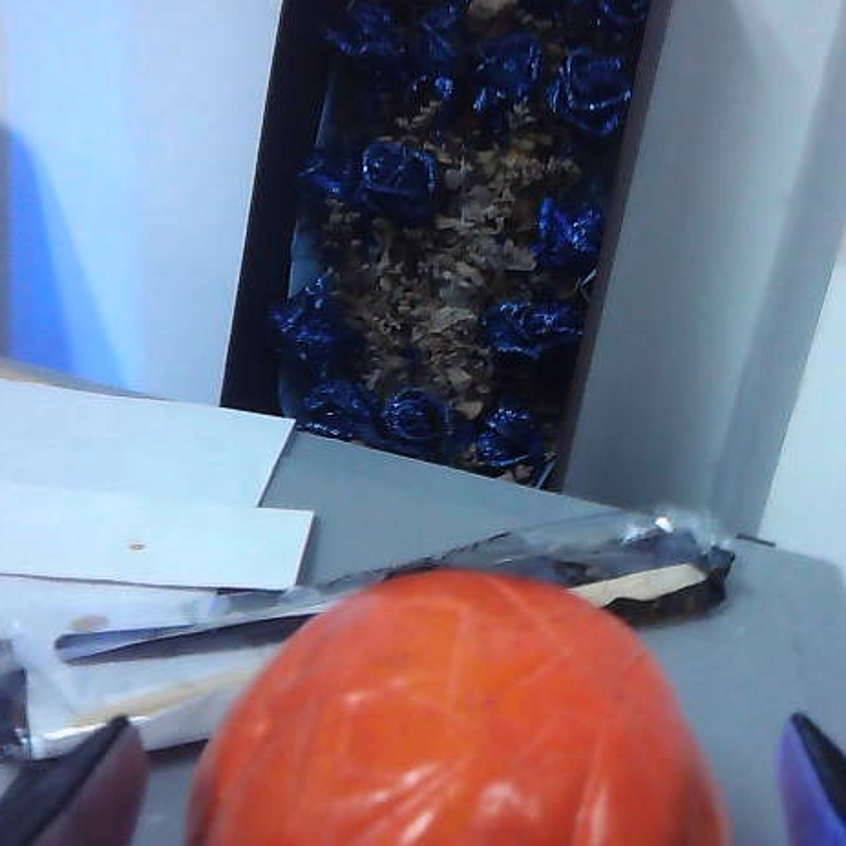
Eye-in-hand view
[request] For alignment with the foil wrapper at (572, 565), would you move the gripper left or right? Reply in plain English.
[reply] It's right for the foil wrapper at (572, 565).
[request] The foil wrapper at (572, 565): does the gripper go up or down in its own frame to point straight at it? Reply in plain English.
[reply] It's down in the gripper's frame.
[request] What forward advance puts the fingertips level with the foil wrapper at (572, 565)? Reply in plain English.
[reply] Estimated 13.0 cm.
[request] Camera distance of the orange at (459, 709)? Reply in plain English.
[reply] I'd estimate 10.0 cm.
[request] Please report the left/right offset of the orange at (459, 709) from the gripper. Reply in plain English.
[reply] 0.1 cm to the left or so.
